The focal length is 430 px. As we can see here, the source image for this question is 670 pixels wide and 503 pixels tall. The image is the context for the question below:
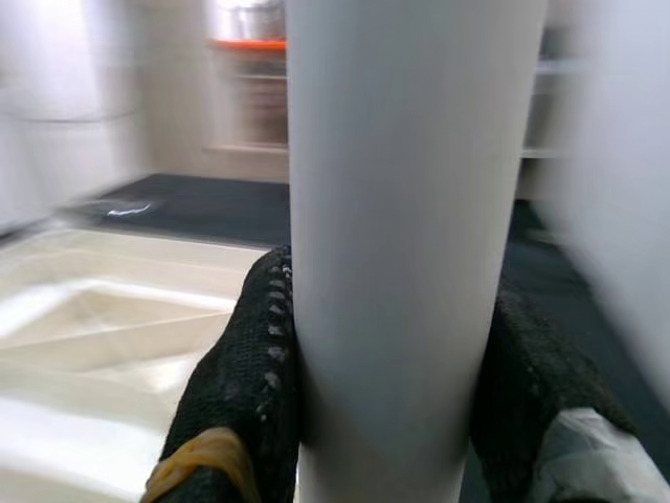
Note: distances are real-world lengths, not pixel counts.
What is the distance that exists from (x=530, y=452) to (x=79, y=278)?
0.42 m

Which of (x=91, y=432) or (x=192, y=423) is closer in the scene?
(x=192, y=423)

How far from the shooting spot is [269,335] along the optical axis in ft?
0.20

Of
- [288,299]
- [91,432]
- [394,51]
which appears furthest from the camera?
[91,432]

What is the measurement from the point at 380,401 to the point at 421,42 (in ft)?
0.16

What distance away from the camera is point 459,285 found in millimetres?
56

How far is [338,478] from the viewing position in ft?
0.23

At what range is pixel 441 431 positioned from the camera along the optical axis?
0.07m

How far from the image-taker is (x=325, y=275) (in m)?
0.06

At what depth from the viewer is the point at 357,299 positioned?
5.7 centimetres

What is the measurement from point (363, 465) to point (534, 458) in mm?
25

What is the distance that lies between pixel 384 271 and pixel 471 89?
0.03 meters

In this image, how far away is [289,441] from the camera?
2.39 inches

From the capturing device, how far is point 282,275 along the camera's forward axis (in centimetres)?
7.5

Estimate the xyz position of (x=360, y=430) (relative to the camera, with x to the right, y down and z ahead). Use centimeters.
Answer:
(0.4, 2.8, 6.4)

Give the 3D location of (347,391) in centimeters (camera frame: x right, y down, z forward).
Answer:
(0.2, 2.1, 6.2)

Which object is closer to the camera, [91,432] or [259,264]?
[259,264]

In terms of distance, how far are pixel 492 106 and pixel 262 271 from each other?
0.150 ft

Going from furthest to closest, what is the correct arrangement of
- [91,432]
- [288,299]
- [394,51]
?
[91,432] → [288,299] → [394,51]

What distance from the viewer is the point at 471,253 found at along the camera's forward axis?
2.20 inches

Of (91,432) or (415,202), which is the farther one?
(91,432)

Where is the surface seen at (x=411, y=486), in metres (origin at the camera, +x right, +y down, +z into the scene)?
(0.013, 0.039, 0.069)
